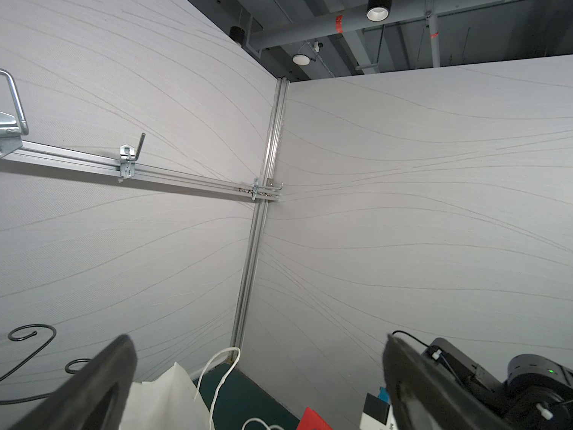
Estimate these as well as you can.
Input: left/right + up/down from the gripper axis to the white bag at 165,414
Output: 148 millimeters left, 371 millimeters down
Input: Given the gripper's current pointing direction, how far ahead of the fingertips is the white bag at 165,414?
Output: 159 millimeters
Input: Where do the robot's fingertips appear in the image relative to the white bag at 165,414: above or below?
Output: above
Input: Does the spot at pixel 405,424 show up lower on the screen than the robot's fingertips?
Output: yes
